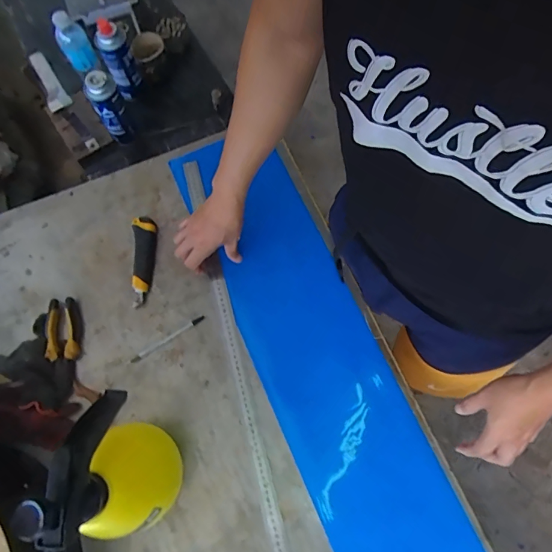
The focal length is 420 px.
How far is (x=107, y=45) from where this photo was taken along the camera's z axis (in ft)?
3.022

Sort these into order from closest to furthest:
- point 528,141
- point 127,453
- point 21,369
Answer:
point 528,141 < point 127,453 < point 21,369

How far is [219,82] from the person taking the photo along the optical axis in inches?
43.80

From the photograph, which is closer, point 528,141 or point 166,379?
point 528,141

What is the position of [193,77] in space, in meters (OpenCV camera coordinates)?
(-0.209, -0.505, 1.081)

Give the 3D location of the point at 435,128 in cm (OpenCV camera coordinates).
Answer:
(11.3, -10.5, 30.2)

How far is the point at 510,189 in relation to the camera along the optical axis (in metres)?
0.284

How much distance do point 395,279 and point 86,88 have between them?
73.7cm

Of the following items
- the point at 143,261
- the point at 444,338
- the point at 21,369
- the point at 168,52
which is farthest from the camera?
the point at 168,52

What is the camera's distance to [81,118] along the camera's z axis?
3.199ft

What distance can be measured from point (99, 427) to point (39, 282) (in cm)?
37.4

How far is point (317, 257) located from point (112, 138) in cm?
56.4

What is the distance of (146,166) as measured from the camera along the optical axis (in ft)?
2.648

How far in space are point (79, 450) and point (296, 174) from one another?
57.9cm

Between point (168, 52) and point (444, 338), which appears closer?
point (444, 338)

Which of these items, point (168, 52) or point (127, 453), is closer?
point (127, 453)

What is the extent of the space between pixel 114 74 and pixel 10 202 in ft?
2.705

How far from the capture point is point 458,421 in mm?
1322

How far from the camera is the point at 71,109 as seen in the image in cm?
96.4

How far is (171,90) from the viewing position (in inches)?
41.49

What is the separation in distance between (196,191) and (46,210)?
27.3cm

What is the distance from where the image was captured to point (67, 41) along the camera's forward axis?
3.094ft

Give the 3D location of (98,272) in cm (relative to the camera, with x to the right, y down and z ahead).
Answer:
(-30.6, -0.7, 73.0)
